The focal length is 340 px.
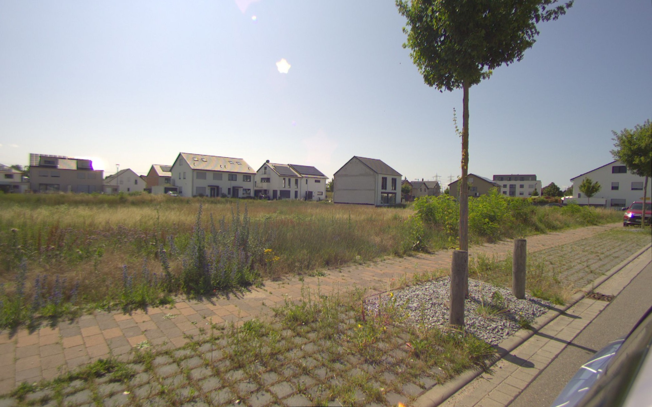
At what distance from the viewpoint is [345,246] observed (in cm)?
741

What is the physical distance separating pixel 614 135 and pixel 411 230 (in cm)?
1738

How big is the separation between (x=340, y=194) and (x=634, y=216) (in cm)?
5332

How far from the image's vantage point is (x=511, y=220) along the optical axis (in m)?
14.8

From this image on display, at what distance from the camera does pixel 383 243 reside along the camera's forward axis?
8.54 metres

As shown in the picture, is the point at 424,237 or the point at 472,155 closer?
the point at 472,155

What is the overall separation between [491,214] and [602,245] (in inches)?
136

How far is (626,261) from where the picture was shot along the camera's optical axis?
8.40m

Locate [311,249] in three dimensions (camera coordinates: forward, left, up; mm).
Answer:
(6902, 197, -990)

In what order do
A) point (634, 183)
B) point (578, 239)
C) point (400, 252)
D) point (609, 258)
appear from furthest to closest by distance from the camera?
1. point (634, 183)
2. point (578, 239)
3. point (609, 258)
4. point (400, 252)

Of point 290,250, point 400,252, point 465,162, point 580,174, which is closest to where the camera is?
point 465,162

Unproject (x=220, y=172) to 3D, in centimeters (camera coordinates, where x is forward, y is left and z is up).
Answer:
(6969, 2091, 543)

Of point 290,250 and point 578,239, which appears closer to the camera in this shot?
point 290,250

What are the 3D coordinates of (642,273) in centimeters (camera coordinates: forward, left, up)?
(709, -675, -150)

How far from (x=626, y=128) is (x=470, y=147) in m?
20.2

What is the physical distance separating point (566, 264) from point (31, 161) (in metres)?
101

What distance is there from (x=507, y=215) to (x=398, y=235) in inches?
346

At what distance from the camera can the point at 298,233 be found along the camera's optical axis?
24.5ft

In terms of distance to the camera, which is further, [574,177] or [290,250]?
[574,177]

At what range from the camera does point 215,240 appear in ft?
19.1

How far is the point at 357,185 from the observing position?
68.0 meters

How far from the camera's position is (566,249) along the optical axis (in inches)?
397

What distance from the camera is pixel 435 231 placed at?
10.4 m
